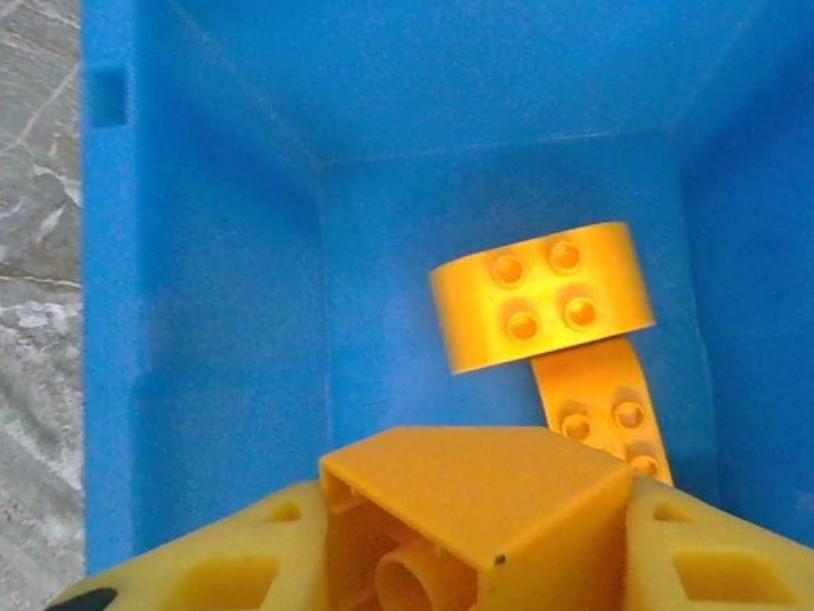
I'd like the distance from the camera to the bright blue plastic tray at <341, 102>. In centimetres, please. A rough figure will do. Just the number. 18
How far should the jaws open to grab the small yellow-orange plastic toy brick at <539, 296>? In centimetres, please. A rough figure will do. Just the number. 3
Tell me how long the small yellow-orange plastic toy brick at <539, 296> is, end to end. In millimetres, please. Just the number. 60
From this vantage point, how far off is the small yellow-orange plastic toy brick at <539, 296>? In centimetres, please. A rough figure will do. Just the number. 17
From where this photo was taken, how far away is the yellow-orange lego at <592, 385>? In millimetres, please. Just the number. 190
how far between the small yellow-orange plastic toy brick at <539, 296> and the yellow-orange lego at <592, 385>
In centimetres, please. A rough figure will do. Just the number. 4
